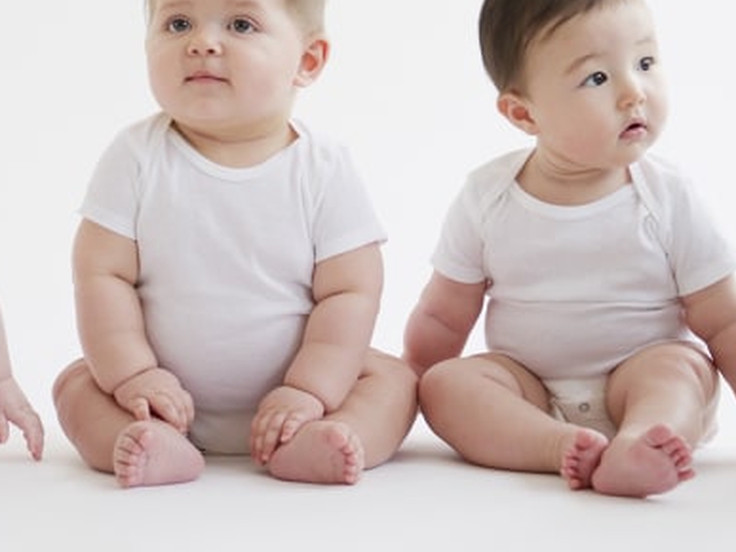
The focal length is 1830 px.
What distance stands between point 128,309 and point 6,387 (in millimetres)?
209

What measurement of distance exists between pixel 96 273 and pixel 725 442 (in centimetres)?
97

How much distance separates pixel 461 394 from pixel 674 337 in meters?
0.33

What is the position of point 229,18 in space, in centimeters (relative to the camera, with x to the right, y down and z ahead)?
(-18, -34, 240)

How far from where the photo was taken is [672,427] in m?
2.26

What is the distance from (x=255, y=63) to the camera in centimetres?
238

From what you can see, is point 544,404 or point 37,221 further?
point 37,221

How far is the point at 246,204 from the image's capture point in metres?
2.44

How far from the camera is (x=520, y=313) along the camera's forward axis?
2.52m

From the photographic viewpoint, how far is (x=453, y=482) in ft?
7.40

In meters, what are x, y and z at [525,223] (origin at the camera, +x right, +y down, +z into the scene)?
(0.22, -0.07, 2.51)

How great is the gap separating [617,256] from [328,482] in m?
0.53

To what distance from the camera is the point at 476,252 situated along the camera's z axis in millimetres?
2561

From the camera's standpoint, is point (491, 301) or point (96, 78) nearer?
point (491, 301)

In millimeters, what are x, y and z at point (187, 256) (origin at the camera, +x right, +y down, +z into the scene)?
(-238, -26, 2425)

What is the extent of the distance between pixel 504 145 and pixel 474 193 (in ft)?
4.03

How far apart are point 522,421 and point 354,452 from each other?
24cm

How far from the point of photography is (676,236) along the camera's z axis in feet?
8.12

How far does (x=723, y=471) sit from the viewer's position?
2.35 m

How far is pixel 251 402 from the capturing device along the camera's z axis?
2464 millimetres
